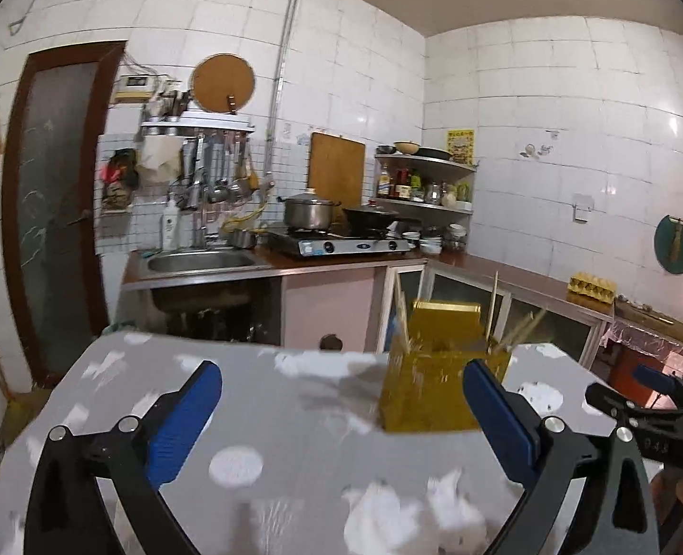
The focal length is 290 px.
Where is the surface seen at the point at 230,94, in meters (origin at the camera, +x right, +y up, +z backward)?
(-0.585, 0.974, -1.261)

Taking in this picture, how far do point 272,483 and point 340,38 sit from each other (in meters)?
2.276

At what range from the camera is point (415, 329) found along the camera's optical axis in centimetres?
39.0

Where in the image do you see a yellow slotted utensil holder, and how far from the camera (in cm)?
(436, 392), 33.3 cm

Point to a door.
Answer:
(55,216)

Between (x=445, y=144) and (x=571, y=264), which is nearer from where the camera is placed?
(x=571, y=264)

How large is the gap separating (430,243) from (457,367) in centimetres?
168.5

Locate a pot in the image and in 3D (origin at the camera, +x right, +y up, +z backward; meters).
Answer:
(307, 211), at (-0.156, 0.307, -1.348)

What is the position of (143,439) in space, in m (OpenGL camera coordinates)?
(-0.054, -0.044, -0.057)

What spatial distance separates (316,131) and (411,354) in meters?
1.676

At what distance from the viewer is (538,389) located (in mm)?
439

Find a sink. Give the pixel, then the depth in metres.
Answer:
[200,261], 1.102 metres

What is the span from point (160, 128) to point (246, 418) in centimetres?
134.4

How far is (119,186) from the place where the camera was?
980 mm

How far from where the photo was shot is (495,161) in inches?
69.37

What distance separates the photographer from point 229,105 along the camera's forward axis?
4.193 feet

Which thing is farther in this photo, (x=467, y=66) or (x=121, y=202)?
(x=467, y=66)

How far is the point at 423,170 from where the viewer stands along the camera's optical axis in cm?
201.9

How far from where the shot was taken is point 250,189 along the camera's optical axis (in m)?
1.444

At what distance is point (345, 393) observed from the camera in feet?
1.402

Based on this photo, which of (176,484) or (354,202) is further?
(354,202)
